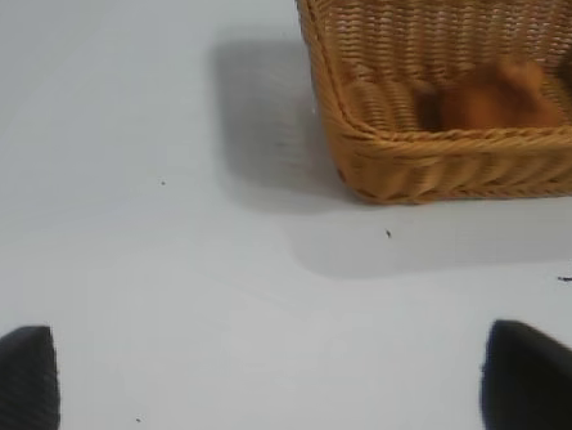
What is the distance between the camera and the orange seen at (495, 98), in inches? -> It's 18.9 in away.
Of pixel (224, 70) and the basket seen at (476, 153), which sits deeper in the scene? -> That would be pixel (224, 70).
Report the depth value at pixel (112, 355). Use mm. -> That's 389 mm.
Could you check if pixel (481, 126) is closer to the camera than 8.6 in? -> no
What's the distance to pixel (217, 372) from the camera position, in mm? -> The depth is 387 mm.
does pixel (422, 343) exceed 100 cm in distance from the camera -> no
